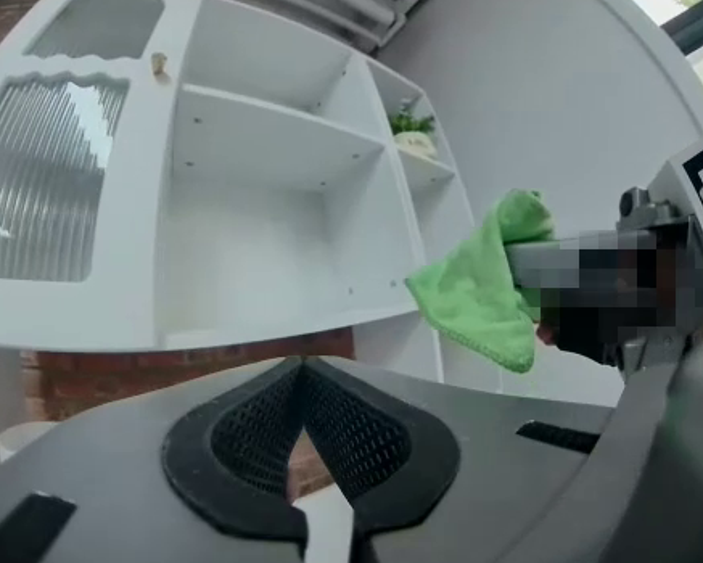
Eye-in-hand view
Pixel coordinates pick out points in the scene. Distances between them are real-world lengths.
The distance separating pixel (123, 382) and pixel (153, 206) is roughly 16.6 inches.
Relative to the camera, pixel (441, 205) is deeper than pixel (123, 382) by 13.8 inches.
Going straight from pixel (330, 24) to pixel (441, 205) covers 43.4 inches.
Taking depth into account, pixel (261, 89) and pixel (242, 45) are 5.7 inches apart.
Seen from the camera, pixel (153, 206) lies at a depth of 6.8 inches.
